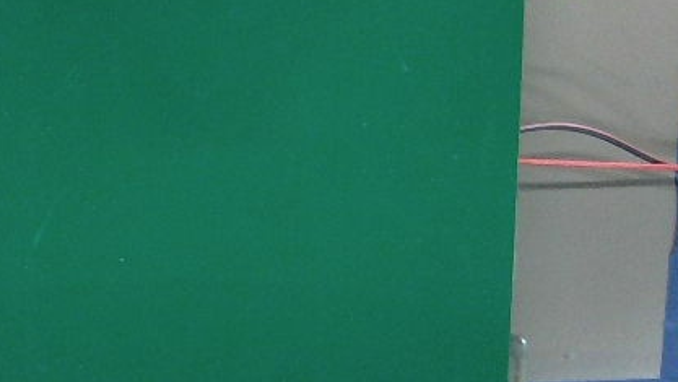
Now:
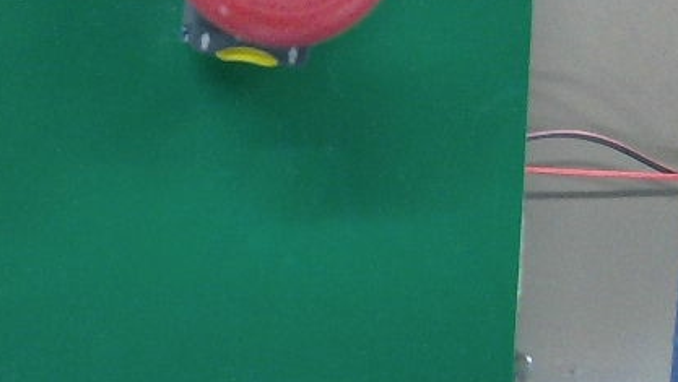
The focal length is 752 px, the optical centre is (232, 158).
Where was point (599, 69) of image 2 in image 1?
[588, 63]
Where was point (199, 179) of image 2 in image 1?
[207, 172]
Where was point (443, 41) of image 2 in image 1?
[437, 39]
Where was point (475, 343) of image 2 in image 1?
[471, 326]
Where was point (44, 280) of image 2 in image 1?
[61, 269]
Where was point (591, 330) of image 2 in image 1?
[583, 315]
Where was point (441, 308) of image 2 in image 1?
[438, 292]
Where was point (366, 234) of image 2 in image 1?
[366, 223]
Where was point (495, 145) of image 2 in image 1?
[487, 137]
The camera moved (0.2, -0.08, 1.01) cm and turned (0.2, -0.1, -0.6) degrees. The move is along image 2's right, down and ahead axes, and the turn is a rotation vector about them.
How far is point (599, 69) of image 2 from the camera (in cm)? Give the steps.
Same point in image 1: (588, 63)
Lens distortion: small
With the camera's turn undone = (588, 63) rotated by (-0.2, 0.1, 0.6) degrees = (590, 69)
Disparity in x = 590 - 599 = -9 px, too small to triangulate
Estimated depth ≈ 26.6 cm
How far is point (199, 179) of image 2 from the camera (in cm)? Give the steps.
Same point in image 1: (207, 172)
Lens distortion: small
With the camera's turn undone = (207, 172) rotated by (-0.2, 0.1, 0.6) degrees = (208, 174)
Disparity in x = 208 - 199 = 9 px, too small to triangulate
Estimated depth ≈ 18.9 cm
